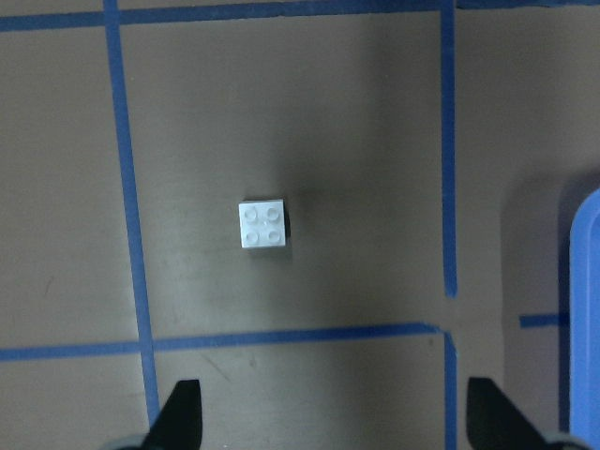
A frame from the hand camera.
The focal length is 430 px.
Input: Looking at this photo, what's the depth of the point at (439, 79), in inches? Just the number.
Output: 12.6
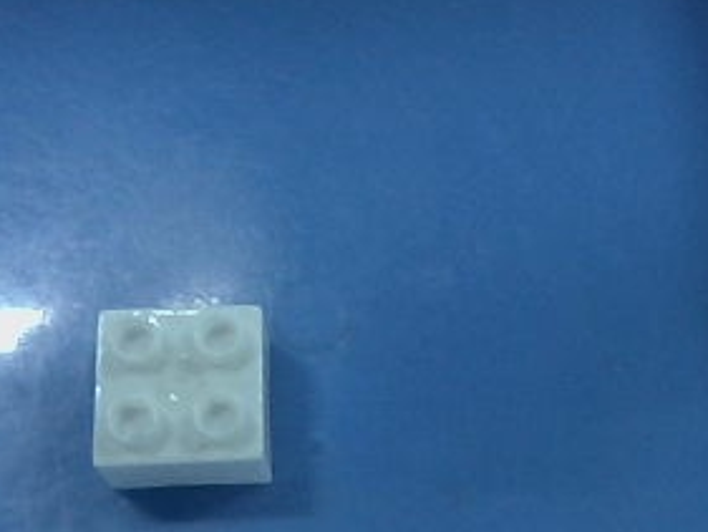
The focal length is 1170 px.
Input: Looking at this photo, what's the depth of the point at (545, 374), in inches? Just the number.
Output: 9.9
